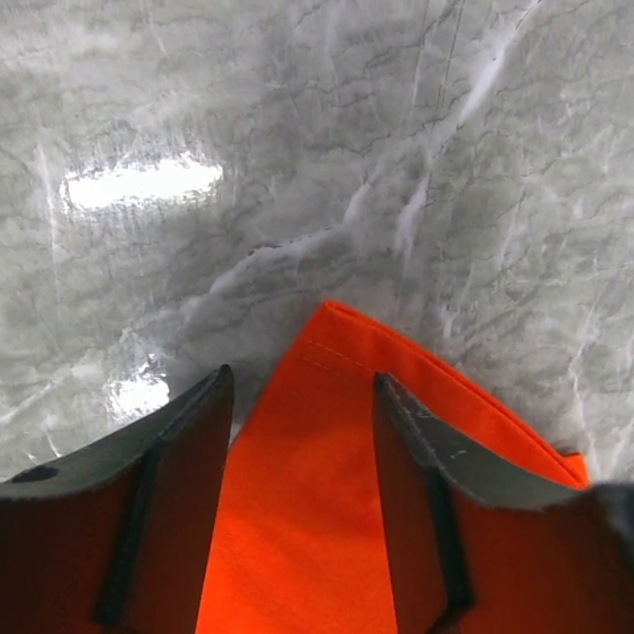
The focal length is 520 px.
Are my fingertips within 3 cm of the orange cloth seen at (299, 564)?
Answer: no
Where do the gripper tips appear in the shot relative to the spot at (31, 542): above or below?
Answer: above
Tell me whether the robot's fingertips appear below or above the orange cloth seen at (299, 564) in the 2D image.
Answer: above
